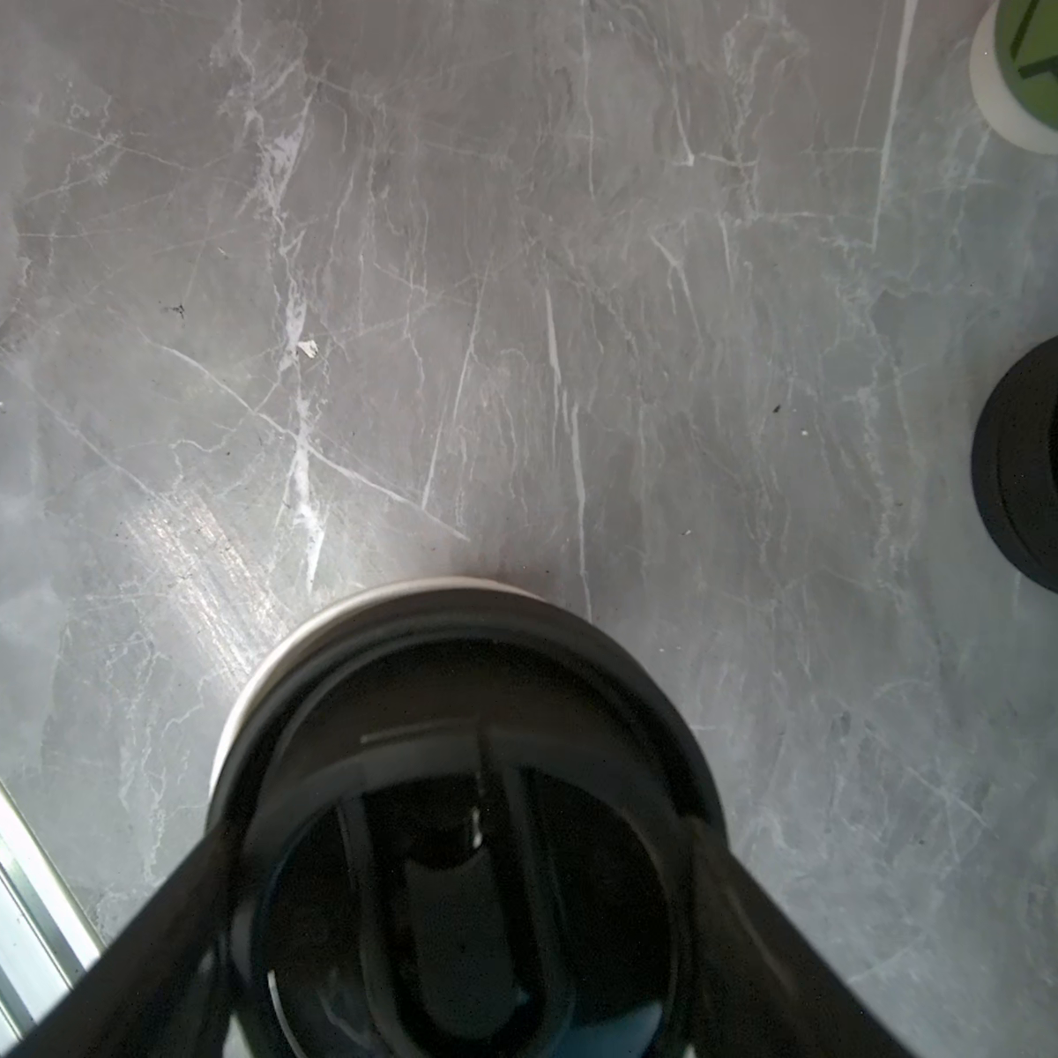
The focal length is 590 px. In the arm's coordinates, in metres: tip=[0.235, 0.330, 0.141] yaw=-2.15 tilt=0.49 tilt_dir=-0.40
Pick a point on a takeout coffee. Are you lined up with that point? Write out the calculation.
Takeout coffee: at (464, 681)
Spot straight below the gripper: (454, 850)
Offset right in the picture ≈ 0.002 m
Offset up in the picture ≈ 0.028 m
Picture right, in the arm's axes = (cos(yaw), sin(yaw)) = (cos(-2.15), sin(-2.15)) = (-0.547, -0.837)
Picture up, in the arm's axes = (-sin(yaw), cos(yaw)) = (0.837, -0.547)
Move = offset right × picture right + offset up × picture up = 0.002 × (-0.547, -0.837) + 0.028 × (0.837, -0.547) = (0.022, -0.017) m
Goal = tip + move = (0.235, 0.330) + (0.022, -0.017) = (0.257, 0.313) m
Distance to move = √(0.022² + (-0.017)²) = 0.028 m
Lined up (within 0.02 m)? 0.028 ≥ 0.02, so no
